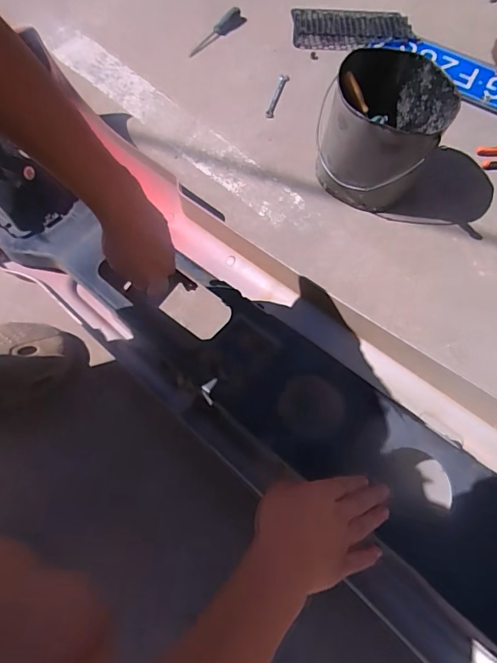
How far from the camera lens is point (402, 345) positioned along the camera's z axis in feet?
2.01

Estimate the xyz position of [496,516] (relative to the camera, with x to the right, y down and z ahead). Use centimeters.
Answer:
(26.4, 19.4, 47.5)

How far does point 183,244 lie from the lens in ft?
2.60

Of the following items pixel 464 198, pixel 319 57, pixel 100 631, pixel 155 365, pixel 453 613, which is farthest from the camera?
pixel 319 57

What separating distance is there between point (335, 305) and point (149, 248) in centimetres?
29.7

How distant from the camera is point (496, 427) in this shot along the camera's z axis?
583mm

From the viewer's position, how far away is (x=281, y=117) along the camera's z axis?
3.198 ft

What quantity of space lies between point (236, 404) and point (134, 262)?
0.22 metres

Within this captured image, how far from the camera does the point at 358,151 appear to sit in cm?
74.2

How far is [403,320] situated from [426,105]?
42.7 centimetres

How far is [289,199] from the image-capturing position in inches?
34.68

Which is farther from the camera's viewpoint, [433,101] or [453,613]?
[433,101]

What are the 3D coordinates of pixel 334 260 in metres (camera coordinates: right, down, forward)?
(0.170, -0.143, 0.836)

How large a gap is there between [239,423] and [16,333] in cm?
39.1

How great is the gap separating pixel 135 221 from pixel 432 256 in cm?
62.8

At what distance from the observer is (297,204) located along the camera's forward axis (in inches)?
34.57

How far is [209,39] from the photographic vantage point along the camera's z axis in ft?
3.53

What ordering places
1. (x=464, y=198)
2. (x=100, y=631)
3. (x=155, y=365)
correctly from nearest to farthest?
(x=100, y=631)
(x=155, y=365)
(x=464, y=198)

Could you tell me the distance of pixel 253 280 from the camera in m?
0.72

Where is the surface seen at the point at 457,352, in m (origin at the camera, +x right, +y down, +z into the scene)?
(0.372, 0.035, 0.761)

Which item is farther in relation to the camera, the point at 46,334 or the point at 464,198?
the point at 464,198

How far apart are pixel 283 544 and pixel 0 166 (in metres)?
0.71

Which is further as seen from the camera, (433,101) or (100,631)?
(433,101)
